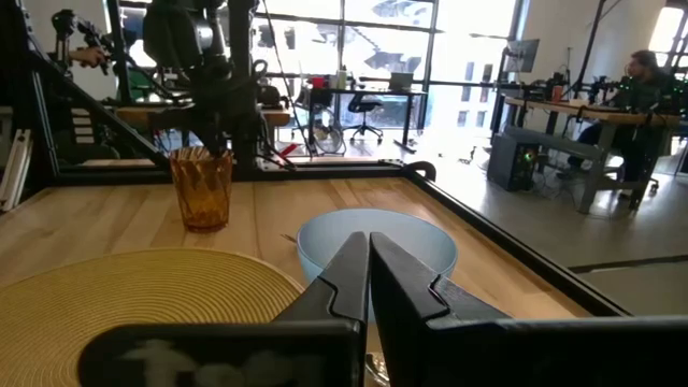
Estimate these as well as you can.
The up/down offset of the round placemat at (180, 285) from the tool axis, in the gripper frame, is 178 mm down.
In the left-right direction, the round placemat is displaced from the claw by 189 mm left.
